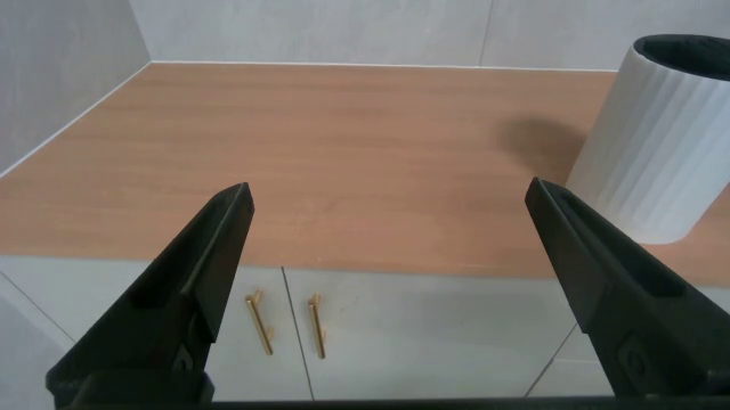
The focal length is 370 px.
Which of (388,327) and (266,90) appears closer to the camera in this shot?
(388,327)

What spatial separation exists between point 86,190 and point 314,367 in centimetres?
47.8

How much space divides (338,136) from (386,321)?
1.056ft

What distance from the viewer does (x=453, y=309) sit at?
0.515 m

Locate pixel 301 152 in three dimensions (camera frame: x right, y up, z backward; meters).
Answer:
(-0.107, 0.096, -0.614)

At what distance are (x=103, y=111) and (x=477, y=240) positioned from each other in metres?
0.734

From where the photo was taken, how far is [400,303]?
1.672ft

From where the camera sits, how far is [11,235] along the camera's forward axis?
18.58 inches

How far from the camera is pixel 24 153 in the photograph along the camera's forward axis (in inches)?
23.63

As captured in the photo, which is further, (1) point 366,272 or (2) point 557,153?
(2) point 557,153

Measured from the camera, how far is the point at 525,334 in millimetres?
563

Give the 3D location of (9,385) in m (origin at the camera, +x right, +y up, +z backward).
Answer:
(-0.566, -0.278, -0.578)

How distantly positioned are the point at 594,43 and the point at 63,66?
1099 mm

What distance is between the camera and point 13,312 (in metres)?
0.570

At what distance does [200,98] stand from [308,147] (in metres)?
0.304

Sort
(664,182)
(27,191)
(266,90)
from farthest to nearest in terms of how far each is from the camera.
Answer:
(266,90), (27,191), (664,182)

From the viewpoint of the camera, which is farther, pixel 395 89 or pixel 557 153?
pixel 395 89

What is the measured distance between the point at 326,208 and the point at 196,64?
63.8 centimetres

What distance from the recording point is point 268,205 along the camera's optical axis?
51.1 cm

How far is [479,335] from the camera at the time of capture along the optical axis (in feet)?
1.871

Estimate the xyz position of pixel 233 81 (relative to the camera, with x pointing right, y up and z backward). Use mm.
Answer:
(-297, 286, -821)

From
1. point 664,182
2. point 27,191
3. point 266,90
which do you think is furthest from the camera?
point 266,90

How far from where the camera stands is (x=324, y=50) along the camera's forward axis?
87.9 cm
